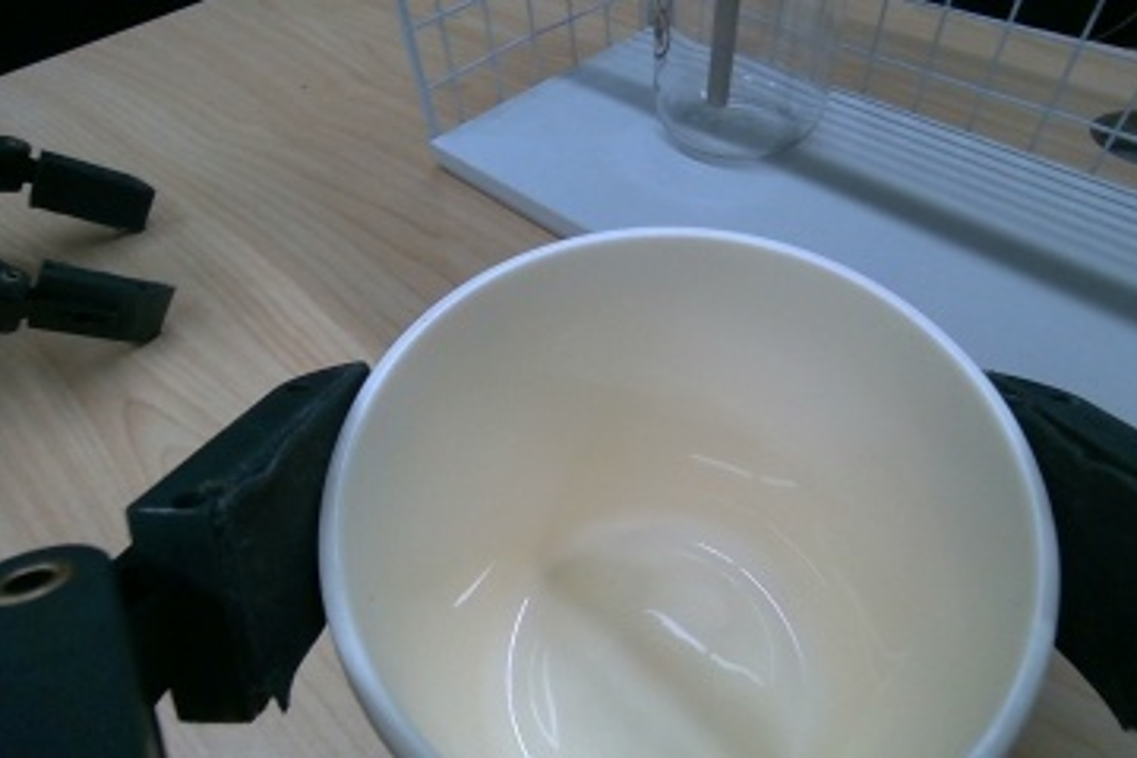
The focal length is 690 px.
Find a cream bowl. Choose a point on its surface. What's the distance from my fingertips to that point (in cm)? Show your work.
Where the fingertips would meet: pixel (662, 418), depth ≈ 11.2 cm
Cream bowl: pixel (690, 544), depth ≈ 13.2 cm
Ahead = object depth − fingertip depth = 13.2 − 11.2 = 2.0 cm
Right of the fingertips ≈ 0.7 cm
Down from the fingertips ≈ 2.5 cm
Straight-line distance = √(ahead² + right² + down²) = √(2.0² + 0.7² + 2.5²) = 3.3 cm
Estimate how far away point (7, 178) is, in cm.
27.2
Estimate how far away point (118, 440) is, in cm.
23.0
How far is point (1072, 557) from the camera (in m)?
0.076
